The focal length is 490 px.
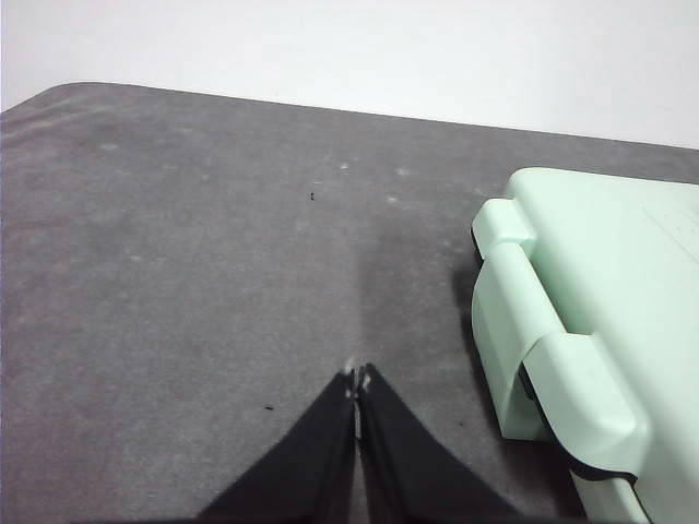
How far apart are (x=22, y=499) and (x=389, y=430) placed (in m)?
0.19

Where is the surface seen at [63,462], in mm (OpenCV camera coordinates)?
(-128, 87, 217)

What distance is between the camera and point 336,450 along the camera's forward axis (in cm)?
8.6

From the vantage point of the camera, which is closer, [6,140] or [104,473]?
[104,473]

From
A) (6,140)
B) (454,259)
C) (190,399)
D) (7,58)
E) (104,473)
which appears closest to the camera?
(104,473)

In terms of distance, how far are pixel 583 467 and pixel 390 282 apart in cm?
19.7

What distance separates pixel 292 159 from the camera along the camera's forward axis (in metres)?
0.52

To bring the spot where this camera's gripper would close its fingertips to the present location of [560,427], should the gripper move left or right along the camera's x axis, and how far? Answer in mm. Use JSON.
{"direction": "right", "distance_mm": 75}

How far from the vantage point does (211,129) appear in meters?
0.56

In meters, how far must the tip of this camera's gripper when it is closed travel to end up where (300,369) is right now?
0.16

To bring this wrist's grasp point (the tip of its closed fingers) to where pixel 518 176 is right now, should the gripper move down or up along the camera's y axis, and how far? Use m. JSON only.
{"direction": "up", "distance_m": 0.087}

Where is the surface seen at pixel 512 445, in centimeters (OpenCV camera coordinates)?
(7.8, 9.3, 25.2)

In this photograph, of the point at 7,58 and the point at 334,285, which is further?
the point at 7,58

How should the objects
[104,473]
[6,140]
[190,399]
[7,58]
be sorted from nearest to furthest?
[104,473] → [190,399] → [6,140] → [7,58]

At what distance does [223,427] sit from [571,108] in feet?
2.13

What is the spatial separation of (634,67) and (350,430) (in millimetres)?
728

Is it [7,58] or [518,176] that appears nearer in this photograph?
[518,176]

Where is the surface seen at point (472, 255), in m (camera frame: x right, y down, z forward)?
(0.093, -0.005, 0.401)

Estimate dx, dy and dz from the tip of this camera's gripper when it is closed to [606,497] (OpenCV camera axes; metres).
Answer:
(0.092, 0.058, 0.064)

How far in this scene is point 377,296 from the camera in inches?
13.48

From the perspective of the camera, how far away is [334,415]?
0.09m

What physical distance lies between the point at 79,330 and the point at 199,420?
0.323 ft

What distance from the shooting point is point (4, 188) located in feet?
1.32

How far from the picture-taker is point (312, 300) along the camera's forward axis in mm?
329

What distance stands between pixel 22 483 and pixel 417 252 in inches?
11.21

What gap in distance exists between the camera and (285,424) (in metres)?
0.25

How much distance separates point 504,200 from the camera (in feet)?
1.01
